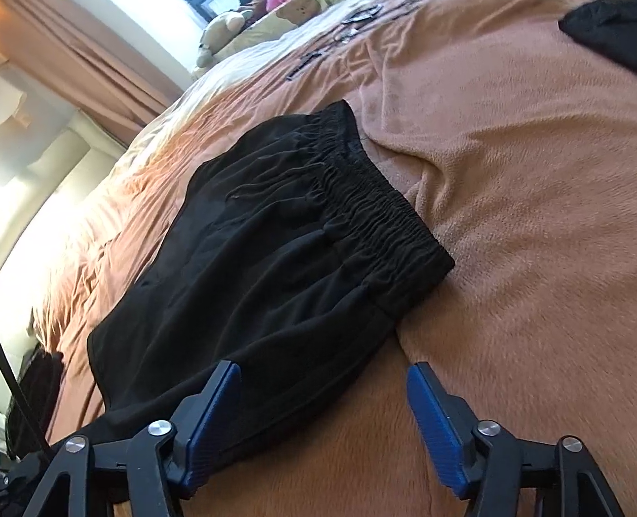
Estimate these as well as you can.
Check whether the camera can see an elastic waistband.
yes

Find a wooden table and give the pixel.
not in this picture

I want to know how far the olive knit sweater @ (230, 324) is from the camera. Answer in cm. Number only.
no olive knit sweater visible

